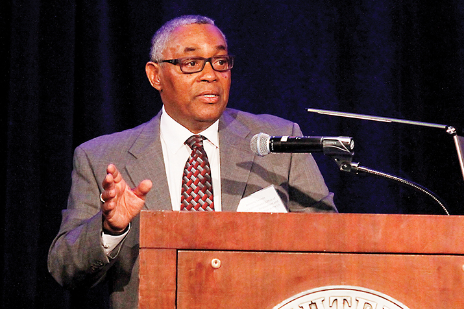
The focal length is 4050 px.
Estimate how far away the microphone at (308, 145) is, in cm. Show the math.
Opposite edges: (249, 144), (354, 144)
Actual size across the line of sight ≈ 24.4 cm
Apparent size = 354 − 249 = 105 px
Depth = focal length × actual size ÷ apparent size = 4050 × 24.4 ÷ 105 = 941.1 cm
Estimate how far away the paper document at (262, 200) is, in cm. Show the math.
Opposite edges: (236, 209), (287, 210)
Actual size across the line of sight ≈ 12.3 cm
Apparent size = √((287 − 236)² + (210 − 209)²) = 51 px
Depth = focal length × actual size ÷ apparent size = 4050 × 12.3 ÷ 51 = 976.8 cm
